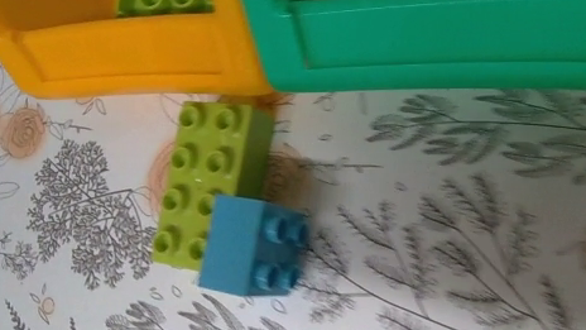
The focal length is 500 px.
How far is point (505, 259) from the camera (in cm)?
16.3
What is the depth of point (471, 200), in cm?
16.9
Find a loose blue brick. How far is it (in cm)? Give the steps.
Position in the image: (254, 242)
Opposite edges: (247, 294), (265, 201)
Size in pixels = √((265 − 247)² + (294 − 201)²) = 95 px
Physical size ≈ 3.1 cm
Depth = focal length × physical size ÷ size in pixels = 500 × 3.1 ÷ 95 = 16.3 cm
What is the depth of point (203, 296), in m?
0.199
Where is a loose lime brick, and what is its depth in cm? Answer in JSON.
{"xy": [211, 176], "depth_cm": 17.9}
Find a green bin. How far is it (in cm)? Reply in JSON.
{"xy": [475, 37], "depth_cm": 13.3}
